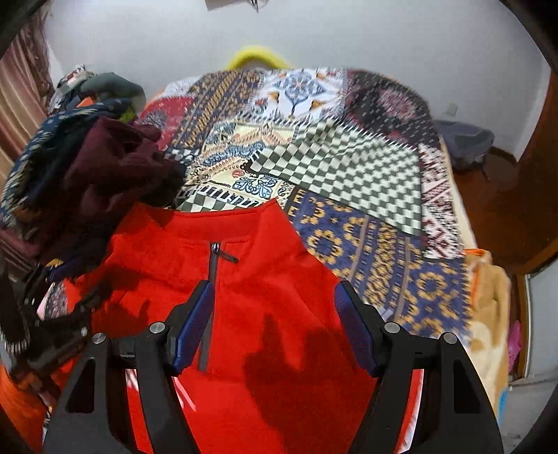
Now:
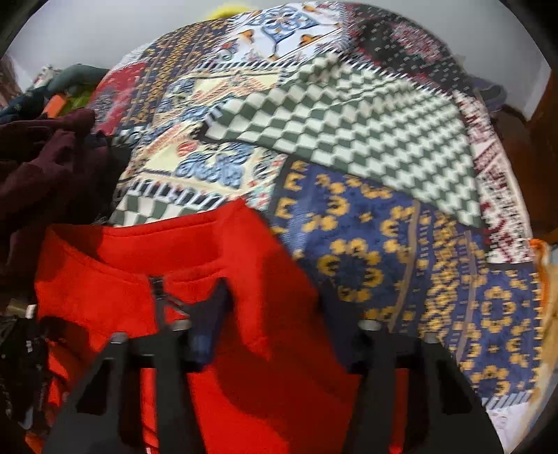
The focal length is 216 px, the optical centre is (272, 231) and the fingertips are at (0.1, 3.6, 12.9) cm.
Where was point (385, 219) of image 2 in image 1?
[346, 222]
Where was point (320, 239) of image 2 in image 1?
[309, 227]
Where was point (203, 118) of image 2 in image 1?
[248, 157]
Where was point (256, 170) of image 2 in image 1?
[279, 191]
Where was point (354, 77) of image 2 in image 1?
[343, 136]
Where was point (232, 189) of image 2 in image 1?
[266, 199]
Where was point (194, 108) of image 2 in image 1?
[235, 146]
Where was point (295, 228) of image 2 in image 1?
[296, 221]
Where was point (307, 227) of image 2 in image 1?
[302, 221]
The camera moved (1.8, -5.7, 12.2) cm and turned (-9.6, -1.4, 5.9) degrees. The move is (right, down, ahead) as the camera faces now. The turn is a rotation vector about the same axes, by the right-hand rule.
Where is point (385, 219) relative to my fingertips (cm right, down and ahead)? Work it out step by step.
Same point in image 1: (346, 222)
Lens distortion: large, but it mostly cancels out here
Corrected for the turn = (346, 222) rotated by (9.6, 1.4, -5.9) degrees = (351, 177)
Disparity in y = 177 - 219 = -42 px
Pixels from centre = 177 - 231 = -54 px
Depth = (focal length * move down - pixels from centre * move ahead) / disparity = (216 * (-5.7) - (-54) * 12.2) / (-42) = (-1231.2 - (-658.8)) / (-42) = -572.4 / (-42) = 13.6 cm
Right of the camera ~ 7.9 cm
Down from the camera ~ -0.9 cm
From the fingertips = (right, down, depth) - fingertips = (7.9, -0.9, 13.6) - (0.1, 3.6, 12.9) = (7.8, -4.5, 0.7) cm
Would closing now pinch that exact spot? no
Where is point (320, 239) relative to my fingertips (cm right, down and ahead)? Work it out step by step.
Same point in image 1: (309, 227)
Lens distortion: small
Corrected for the turn = (309, 227) rotated by (9.6, 1.4, -5.9) degrees = (313, 186)
Disparity in y = 186 - 239 = -53 px
Pixels from centre = 186 - 231 = -45 px
Depth = (focal length * move down - pixels from centre * move ahead) / disparity = (216 * (-5.7) - (-45) * 12.2) / (-53) = (-1231.2 - (-549)) / (-53) = -682.2 / (-53) = 12.9 cm
Right of the camera = (x - centre x) * depth / focal length = (320 - 272) * 12.9 / 216 = 2.9 cm
Down from the camera = (y - centre y) * depth / focal length = (239 - 231) * 12.9 / 216 = 0.5 cm
From the fingertips = (right, down, depth) - fingertips = (2.9, 0.5, 12.9) - (0.1, 3.6, 12.9) = (2.8, -3.1, 0.0) cm
Would closing now pinch that exact spot? no
